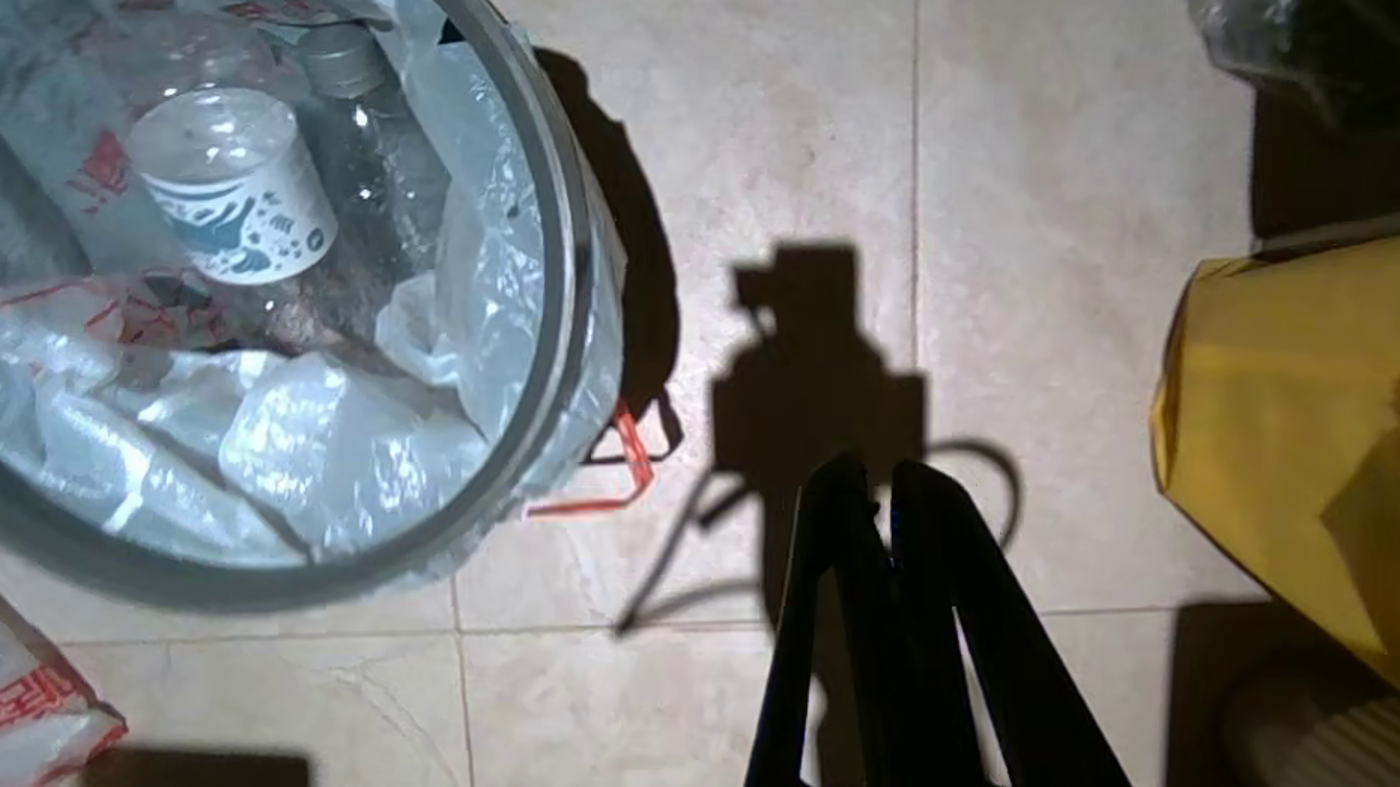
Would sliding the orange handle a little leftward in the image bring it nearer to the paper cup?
Yes.
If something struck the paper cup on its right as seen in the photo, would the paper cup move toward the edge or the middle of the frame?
The edge.
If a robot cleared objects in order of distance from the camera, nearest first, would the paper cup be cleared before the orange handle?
Yes.
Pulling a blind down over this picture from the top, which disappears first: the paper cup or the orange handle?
The paper cup.
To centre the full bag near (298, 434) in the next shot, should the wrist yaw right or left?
Left.
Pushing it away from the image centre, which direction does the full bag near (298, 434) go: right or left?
Left.
